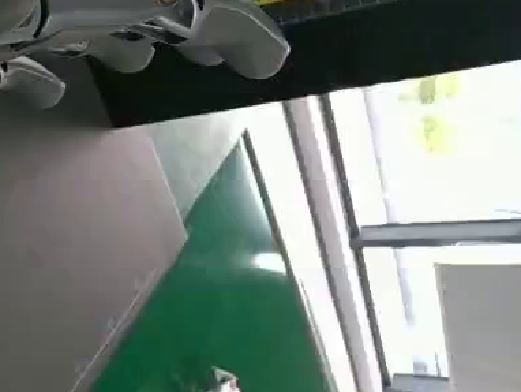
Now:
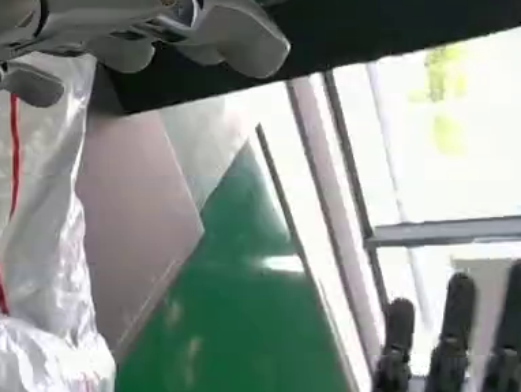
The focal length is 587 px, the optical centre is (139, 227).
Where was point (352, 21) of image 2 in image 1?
[327, 52]
